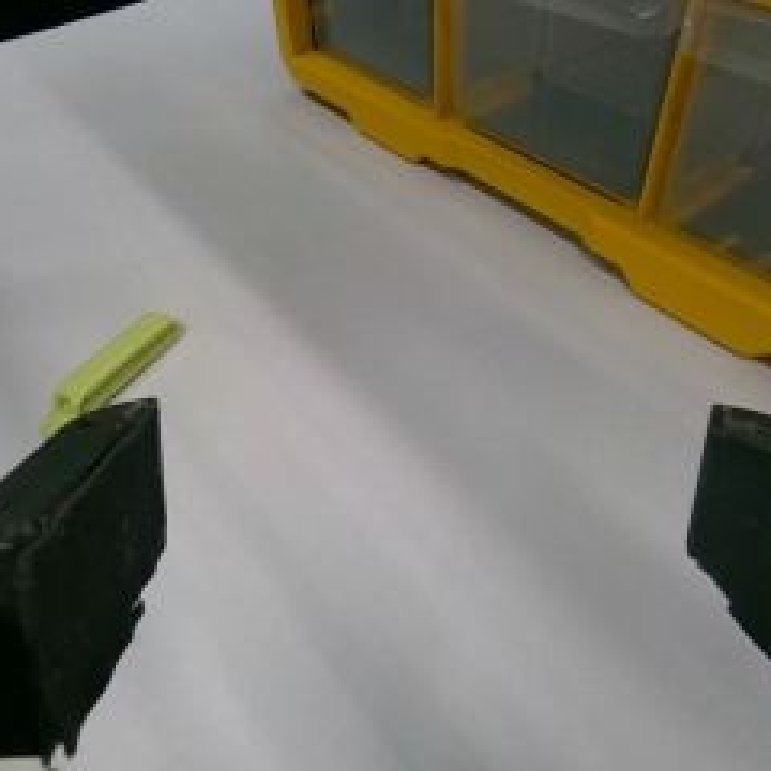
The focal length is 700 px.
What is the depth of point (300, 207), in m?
0.342
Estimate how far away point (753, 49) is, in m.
0.198
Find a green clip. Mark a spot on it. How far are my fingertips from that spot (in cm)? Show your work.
Where the fingertips would meet: at (413, 426), depth ≈ 11.2 cm
Green clip: at (110, 374), depth ≈ 25.7 cm
Ahead = object depth - fingertip depth = 25.7 - 11.2 = 14.5 cm
Right of the fingertips ≈ -10.0 cm
Down from the fingertips ≈ -1.1 cm
Total distance = sqrt(ahead^2 + right^2 + down^2) = sqrt(14.5^2 + (-10.0)^2 + (-1.1)^2) = 17.6 cm
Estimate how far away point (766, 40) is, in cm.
19.5
